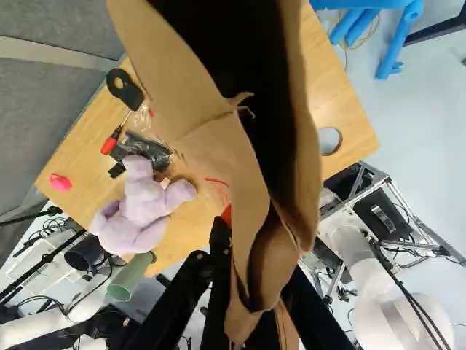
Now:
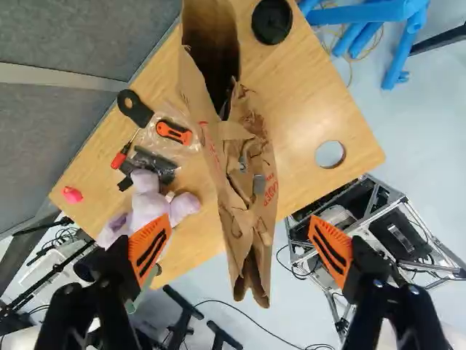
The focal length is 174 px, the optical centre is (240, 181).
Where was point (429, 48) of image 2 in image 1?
[424, 39]
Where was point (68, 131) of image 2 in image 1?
[53, 113]
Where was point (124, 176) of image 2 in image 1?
[115, 162]
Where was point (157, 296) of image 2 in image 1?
[150, 284]
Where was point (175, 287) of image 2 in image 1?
[169, 276]
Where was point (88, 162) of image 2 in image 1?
[76, 148]
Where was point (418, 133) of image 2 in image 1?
[408, 124]
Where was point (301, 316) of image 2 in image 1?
hidden
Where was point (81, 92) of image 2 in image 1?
[68, 70]
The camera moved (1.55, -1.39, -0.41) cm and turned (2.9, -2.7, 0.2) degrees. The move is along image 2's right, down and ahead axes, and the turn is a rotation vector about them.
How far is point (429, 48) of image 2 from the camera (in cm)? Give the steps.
In image 1: (424, 39)
Lens distortion: too large to triangulate
Depth by eye ≈ 73.2 cm
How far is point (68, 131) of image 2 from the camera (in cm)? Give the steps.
In image 1: (53, 113)
Lens distortion: too large to triangulate
Depth by eye ≈ 51.2 cm
